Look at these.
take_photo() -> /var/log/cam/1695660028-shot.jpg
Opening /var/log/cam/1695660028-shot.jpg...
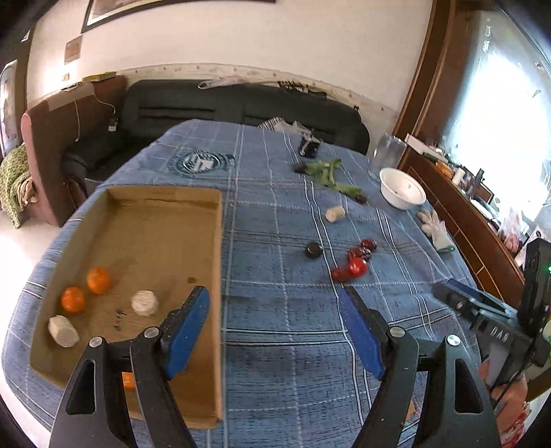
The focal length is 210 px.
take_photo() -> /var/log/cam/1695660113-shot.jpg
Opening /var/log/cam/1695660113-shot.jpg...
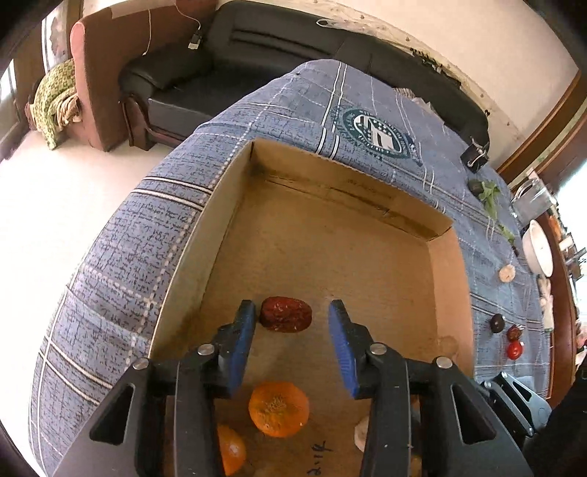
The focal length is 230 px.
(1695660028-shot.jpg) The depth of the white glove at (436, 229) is 42.5 cm.
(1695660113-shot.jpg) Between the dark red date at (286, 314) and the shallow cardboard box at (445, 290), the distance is 15.2 cm.
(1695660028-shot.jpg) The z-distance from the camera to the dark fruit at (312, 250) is 30.2 cm.
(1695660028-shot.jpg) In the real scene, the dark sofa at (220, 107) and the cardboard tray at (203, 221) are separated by 119.8 cm, point to point.
